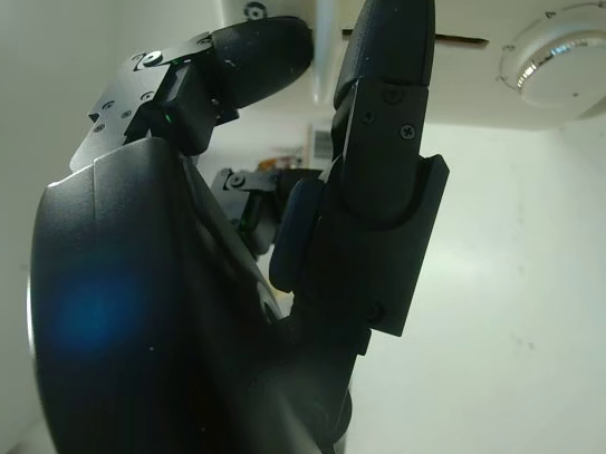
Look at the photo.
Prompt: Is it more than 68mm from the camera to pixel <537, 64>?
Response: yes

Prompt: What's the distance from my viewpoint to pixel <552, 11> (mm)? Number only.
Response: 115

Prompt: What is the depth value of the dial at <567, 54> (mm)? Number only.
Response: 117

